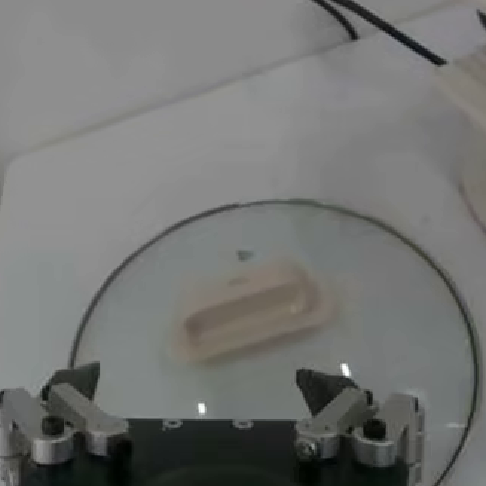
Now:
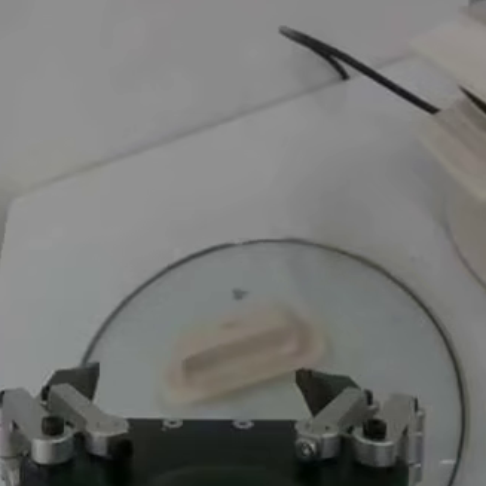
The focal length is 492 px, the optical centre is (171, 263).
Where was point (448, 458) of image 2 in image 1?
[457, 422]
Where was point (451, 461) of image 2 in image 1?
[460, 425]
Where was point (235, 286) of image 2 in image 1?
[240, 246]
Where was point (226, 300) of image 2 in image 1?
[229, 261]
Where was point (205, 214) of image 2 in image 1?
[209, 176]
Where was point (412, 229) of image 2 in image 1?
[424, 190]
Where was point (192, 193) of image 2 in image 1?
[195, 155]
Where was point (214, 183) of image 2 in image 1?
[218, 144]
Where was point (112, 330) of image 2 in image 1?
[111, 292]
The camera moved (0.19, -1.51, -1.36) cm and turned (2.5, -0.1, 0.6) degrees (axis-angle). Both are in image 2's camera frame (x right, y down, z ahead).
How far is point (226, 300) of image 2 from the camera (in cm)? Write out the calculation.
Match in image 1: (229, 261)
Lens distortion: small
Without the rotation = (229, 261) rotated by (-2.5, 0.1, -0.6) degrees = (230, 282)
Shift in y = 282 − 300 = -18 px
Pixels from centre = 282 − 263 = 19 px
Depth = (focal length × move down − pixels from centre × move ahead) ÷ shift = (492 × (-1.51) − 19 × (-1.36)) ÷ (-18) = (-742.92 − (-25.84)) ÷ (-18) = -717.08 ÷ (-18) = 39.8 cm
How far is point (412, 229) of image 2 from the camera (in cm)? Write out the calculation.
Match in image 1: (424, 190)
Lens distortion: small
Without the rotation = (424, 190) rotated by (-2.5, 0.1, -0.6) degrees = (423, 209)
Shift in y = 209 − 229 = -20 px
Pixels from centre = 209 − 263 = -54 px
Depth = (focal length × move down − pixels from centre × move ahead) ÷ shift = (492 × (-1.51) − (-54) × (-1.36)) ÷ (-20) = (-742.92 − 73.44) ÷ (-20) = -816.36 ÷ (-20) = 40.8 cm
